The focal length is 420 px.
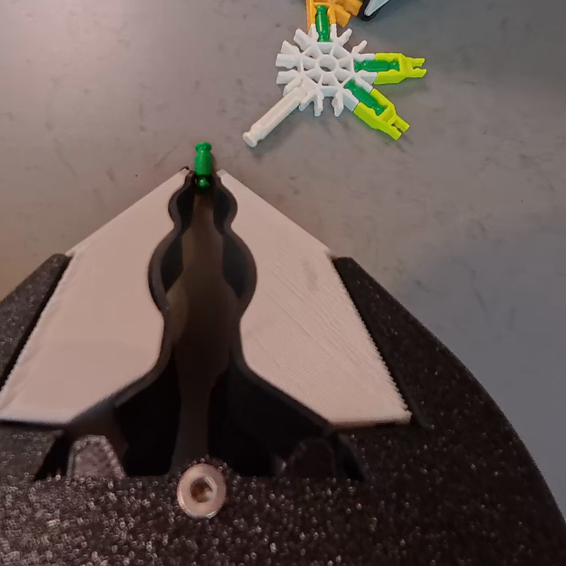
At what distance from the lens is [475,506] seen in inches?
2.55

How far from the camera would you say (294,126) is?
15.8cm

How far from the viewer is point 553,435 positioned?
0.160 meters

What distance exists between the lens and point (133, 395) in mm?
67

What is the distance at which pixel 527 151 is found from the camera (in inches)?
6.82

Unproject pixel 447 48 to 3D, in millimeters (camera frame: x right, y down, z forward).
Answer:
(64, -96, 174)

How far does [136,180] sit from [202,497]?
0.115 meters

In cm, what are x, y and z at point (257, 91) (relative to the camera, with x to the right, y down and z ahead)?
(-1.1, -7.5, 15.7)

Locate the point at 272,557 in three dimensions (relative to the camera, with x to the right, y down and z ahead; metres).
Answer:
(-0.002, 0.029, 0.052)

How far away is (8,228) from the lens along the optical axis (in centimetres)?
13.4

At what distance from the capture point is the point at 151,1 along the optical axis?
15.3 cm

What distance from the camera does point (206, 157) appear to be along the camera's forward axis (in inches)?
5.67

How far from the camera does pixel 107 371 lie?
7.0cm
